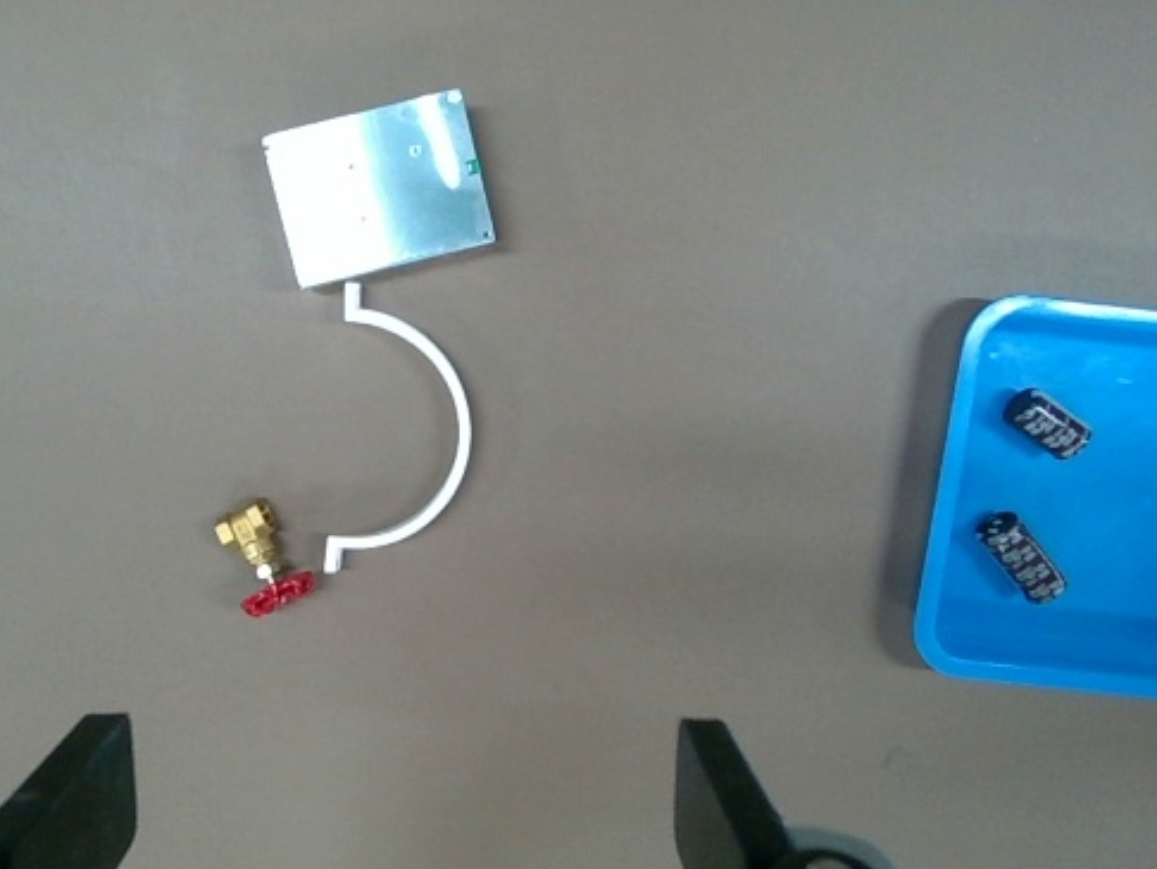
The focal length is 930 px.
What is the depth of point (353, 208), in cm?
59.0
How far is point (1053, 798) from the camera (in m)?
0.67
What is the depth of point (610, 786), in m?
0.67
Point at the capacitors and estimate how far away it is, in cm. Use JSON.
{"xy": [1051, 422], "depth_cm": 61.4}
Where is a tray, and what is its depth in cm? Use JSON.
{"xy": [1122, 627], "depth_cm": 65.4}
